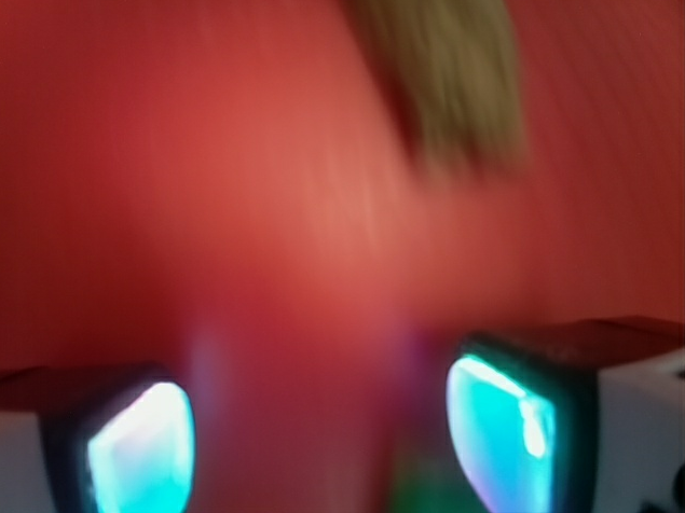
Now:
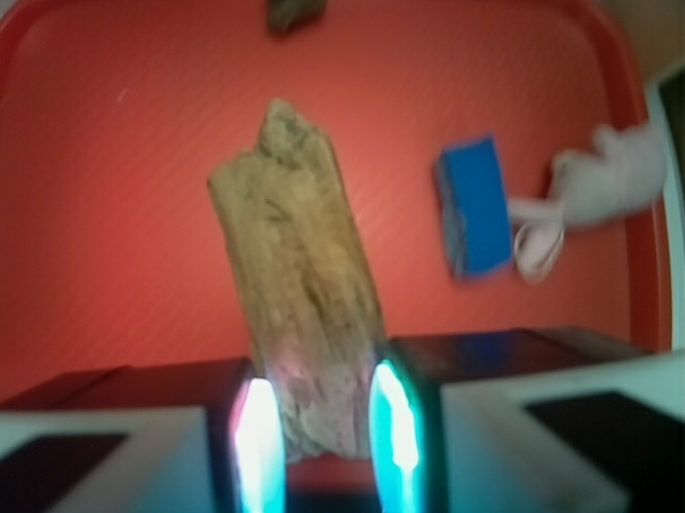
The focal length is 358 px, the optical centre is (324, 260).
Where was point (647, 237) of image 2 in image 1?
out of view
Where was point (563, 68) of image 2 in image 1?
out of view
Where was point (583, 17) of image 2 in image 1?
out of view
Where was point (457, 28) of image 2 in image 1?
out of view
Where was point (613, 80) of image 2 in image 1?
out of view
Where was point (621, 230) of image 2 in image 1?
out of view
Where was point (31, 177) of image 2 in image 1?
out of view
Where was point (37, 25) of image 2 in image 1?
out of view
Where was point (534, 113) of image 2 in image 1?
out of view
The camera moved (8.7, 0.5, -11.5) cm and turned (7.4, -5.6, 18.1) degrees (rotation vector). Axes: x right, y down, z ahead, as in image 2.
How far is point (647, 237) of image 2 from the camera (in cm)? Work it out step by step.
In image 1: out of view, so can't triangulate
Estimated depth ~ 18.3 cm
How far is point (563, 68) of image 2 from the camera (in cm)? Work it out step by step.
In image 1: out of view, so can't triangulate
Estimated depth ~ 19.7 cm
